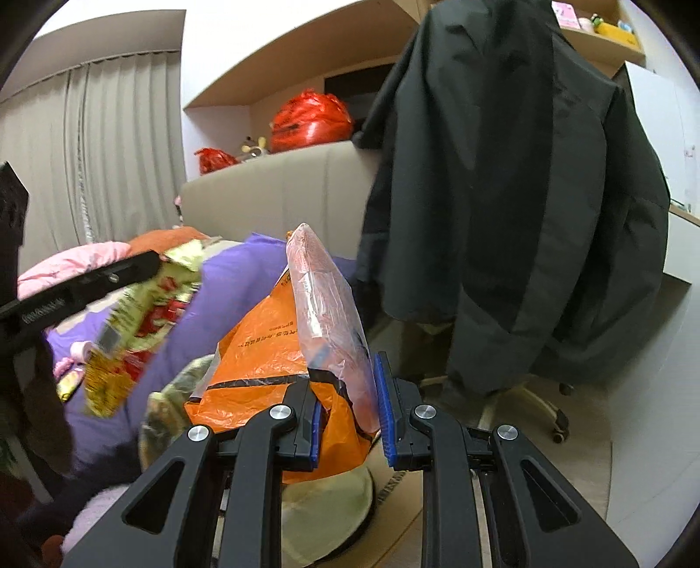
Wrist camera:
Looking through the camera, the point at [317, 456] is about 0.068 m away.
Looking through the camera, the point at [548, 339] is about 0.317 m away.
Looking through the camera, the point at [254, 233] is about 1.021 m away.
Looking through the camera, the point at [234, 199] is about 1.043 m away.
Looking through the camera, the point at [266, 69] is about 0.978 m away.
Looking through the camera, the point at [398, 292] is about 0.494 m away.
